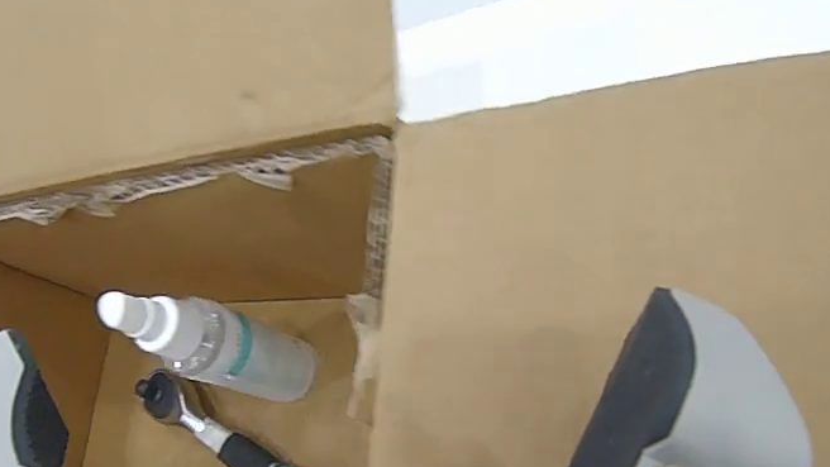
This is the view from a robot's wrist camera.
Input: Ignore everything else; how wide is the bottle at x=200, y=338?
Output: approx. 3.7 centimeters
Input: As seen in the photo, which lies farther from the camera: the cardboard box at x=149, y=87 or the bottle at x=200, y=338?
Output: the bottle
Input: From the cardboard box at x=149, y=87, how far is the bottle at x=200, y=338?
Output: approx. 11.0 centimeters
